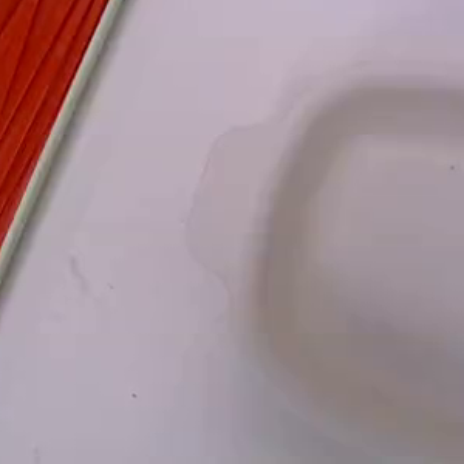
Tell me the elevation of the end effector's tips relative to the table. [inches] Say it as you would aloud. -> seven inches
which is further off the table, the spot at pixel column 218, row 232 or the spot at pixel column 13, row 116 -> the spot at pixel column 218, row 232
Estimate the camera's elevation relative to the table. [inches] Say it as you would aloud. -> eleven inches
